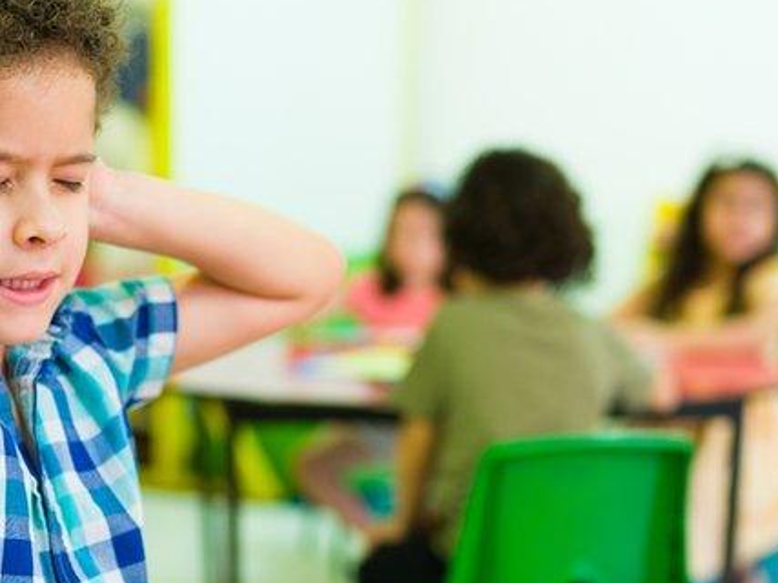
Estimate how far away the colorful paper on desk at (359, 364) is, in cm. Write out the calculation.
Edges: (294, 359), (409, 366)
Actual size ≈ 21.7 cm
Apparent size = √((409 - 294)² + (366 - 359)²) = 115 px
Focal length ≈ 1530 px
Depth = focal length × actual size / apparent size = 1530 × 21.7 / 115 = 288.7 cm
